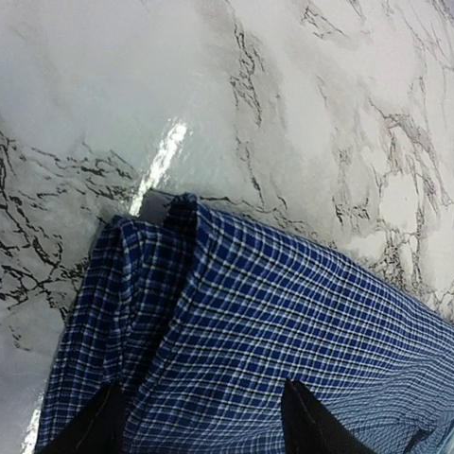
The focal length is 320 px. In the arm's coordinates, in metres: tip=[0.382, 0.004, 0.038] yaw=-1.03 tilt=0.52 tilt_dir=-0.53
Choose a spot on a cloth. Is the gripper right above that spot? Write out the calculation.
Cloth: at (209, 306)
Spot straight below the gripper: (188, 381)
Error right in the picture ≈ 0.006 m
Error up in the picture ≈ 0.030 m
Picture right, in the arm's axes = (cos(yaw), sin(yaw)) = (cos(-1.03), sin(-1.03)) = (0.515, -0.857)
Picture up, in the arm's axes = (-sin(yaw), cos(yaw)) = (0.857, 0.515)
Move = error right × picture right + error up × picture up = 0.006 × (0.515, -0.857) + 0.030 × (0.857, 0.515) = (0.029, 0.010) m
Goal = tip + move = (0.382, 0.004) + (0.029, 0.010) = (0.411, 0.014) m
Length of the move = √(0.029² + 0.010²) = 0.031 m
Lined up (within 0.02 m)? 0.031 ≥ 0.02, so no
